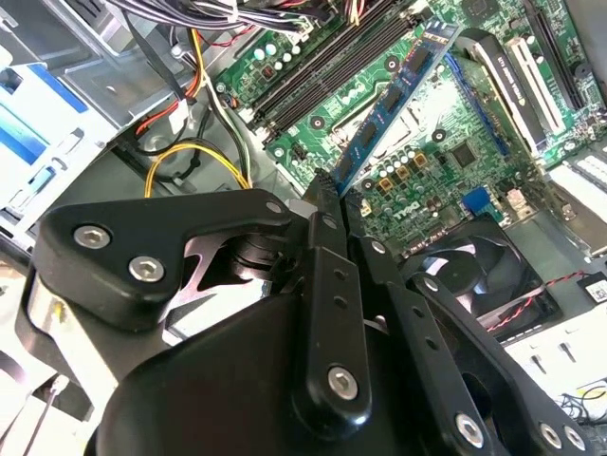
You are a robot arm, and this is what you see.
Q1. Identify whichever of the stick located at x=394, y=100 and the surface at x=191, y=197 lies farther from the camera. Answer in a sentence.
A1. It would be the stick located at x=394, y=100.

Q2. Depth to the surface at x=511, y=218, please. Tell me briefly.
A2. Around 12.8 inches.

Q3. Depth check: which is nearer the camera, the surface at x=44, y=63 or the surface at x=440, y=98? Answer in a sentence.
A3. That's the surface at x=44, y=63.

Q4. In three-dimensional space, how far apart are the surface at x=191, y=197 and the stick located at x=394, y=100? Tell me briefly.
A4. Roughly 3.9 inches in a straight line.

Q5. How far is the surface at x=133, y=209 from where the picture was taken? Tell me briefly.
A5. About 3.4 inches.

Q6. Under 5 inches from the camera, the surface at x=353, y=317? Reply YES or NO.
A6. YES

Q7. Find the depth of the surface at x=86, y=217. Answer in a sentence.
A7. It's 3.0 inches away.

